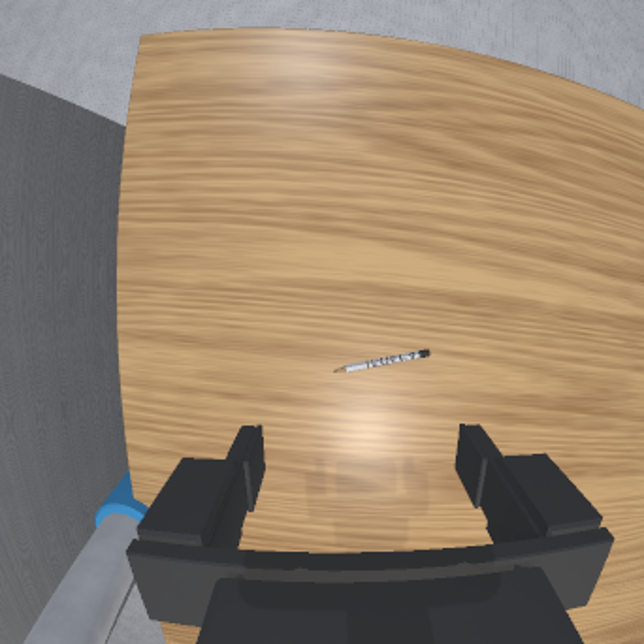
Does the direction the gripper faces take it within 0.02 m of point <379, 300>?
no
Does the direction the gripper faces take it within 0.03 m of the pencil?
no
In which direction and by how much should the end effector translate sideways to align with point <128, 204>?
left by 0.209 m
